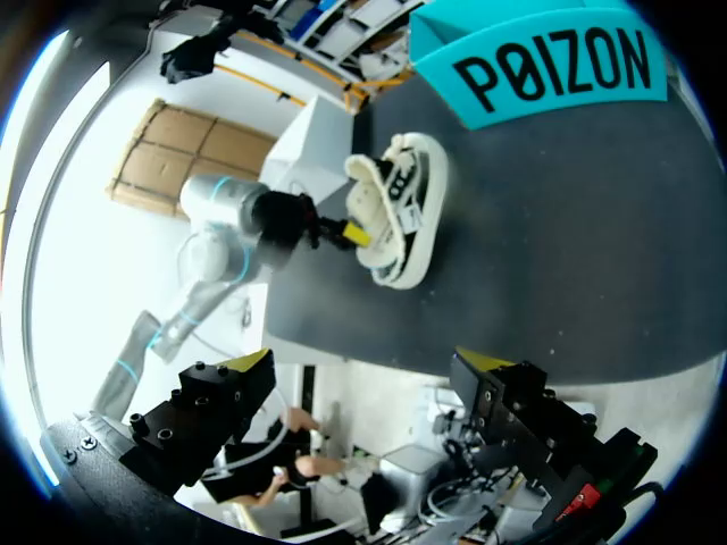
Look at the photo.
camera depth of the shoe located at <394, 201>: 30.0 cm
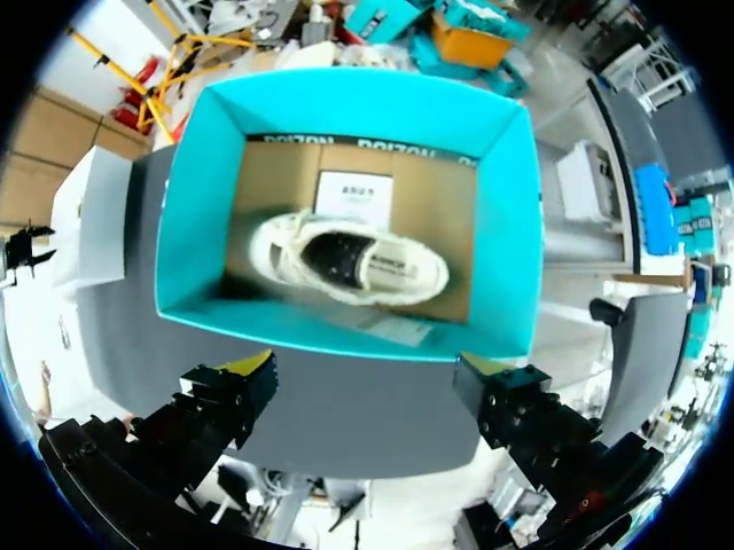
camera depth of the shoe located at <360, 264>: 28.3 cm
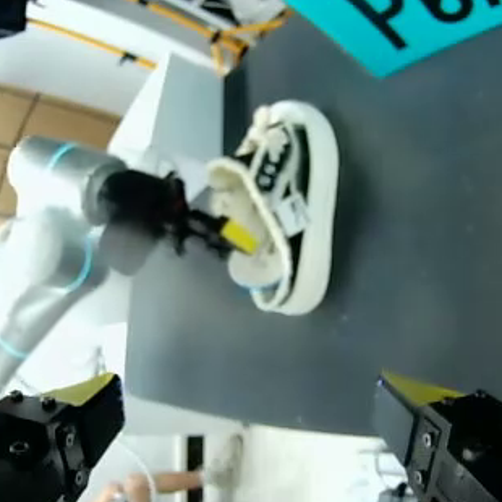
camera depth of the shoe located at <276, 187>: 33.0 cm
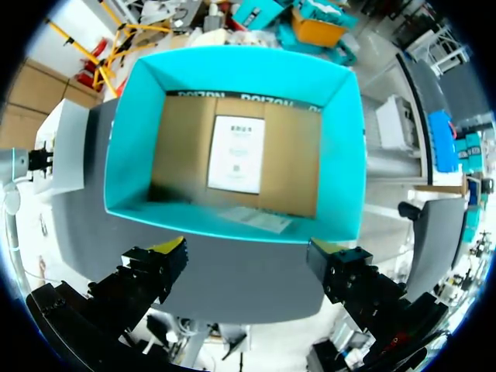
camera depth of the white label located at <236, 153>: 34.3 cm
